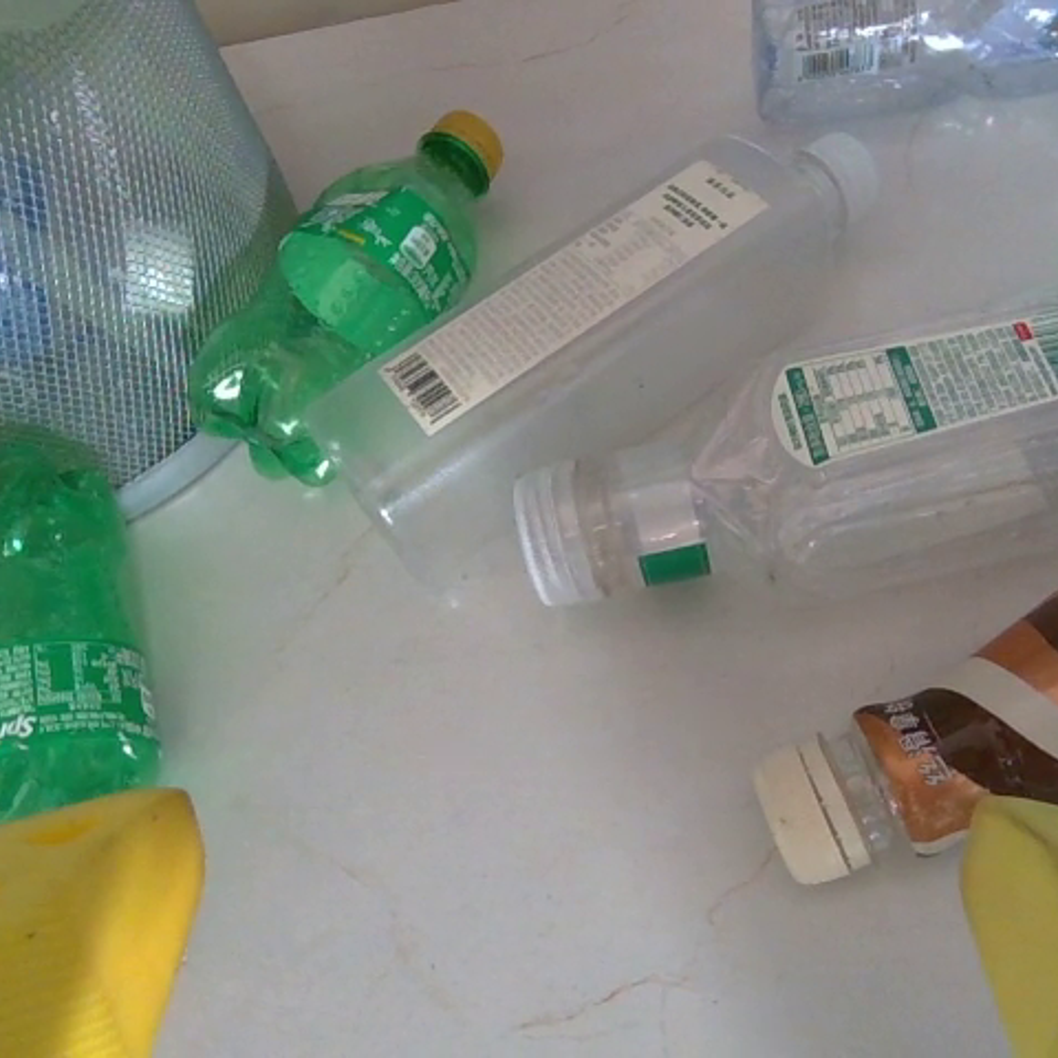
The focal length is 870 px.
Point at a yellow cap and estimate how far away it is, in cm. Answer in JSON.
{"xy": [459, 126], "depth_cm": 33.4}
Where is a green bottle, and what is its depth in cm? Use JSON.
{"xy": [378, 258], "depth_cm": 29.0}
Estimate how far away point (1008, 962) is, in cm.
8.6
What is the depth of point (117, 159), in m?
0.251
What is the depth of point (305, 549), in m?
0.302
